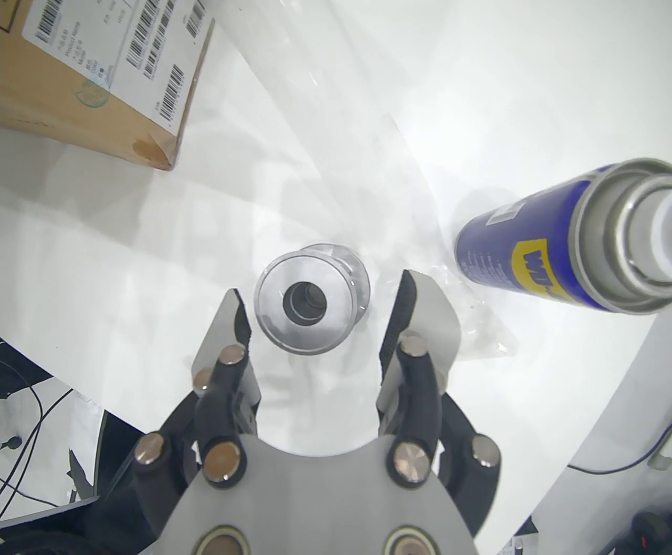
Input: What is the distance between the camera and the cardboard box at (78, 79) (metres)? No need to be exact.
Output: 0.10 m
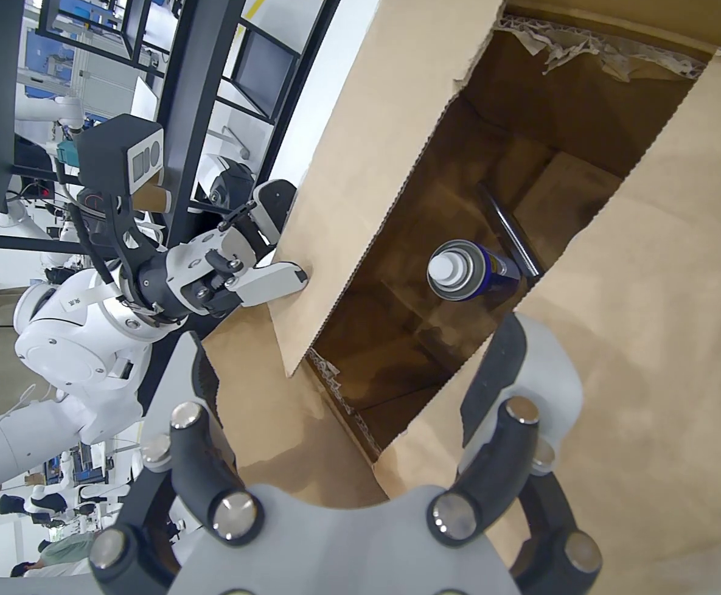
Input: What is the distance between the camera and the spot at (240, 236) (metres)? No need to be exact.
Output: 0.26 m
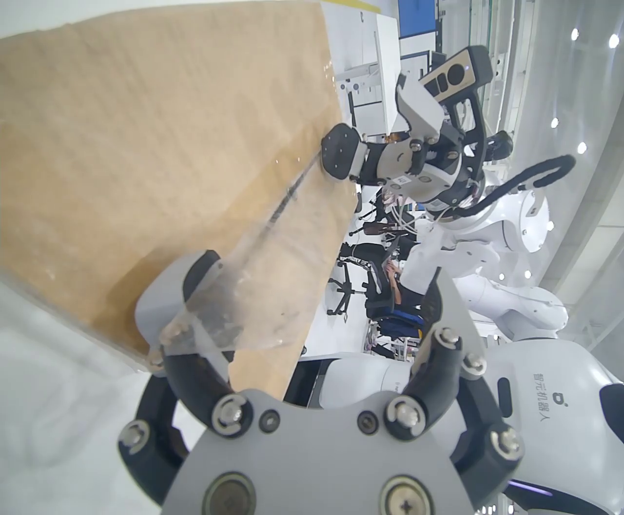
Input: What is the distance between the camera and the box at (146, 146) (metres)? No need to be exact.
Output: 0.09 m
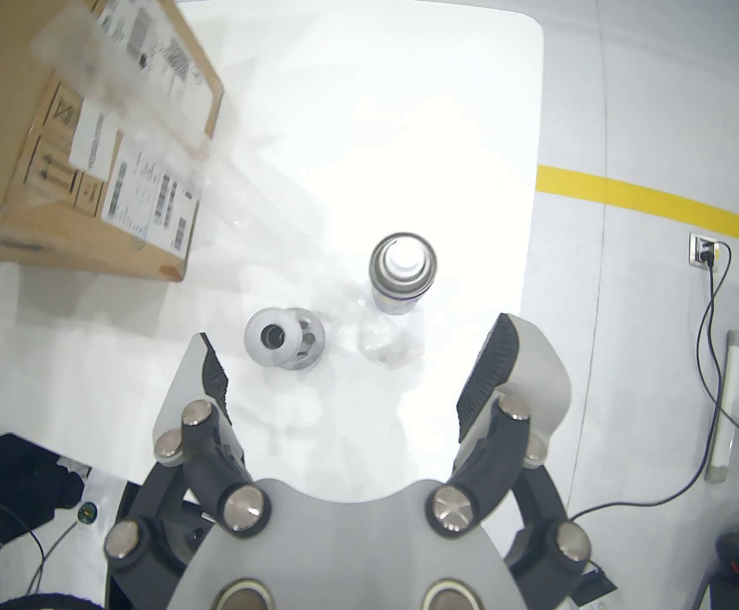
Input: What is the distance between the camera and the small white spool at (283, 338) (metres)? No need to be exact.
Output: 0.21 m
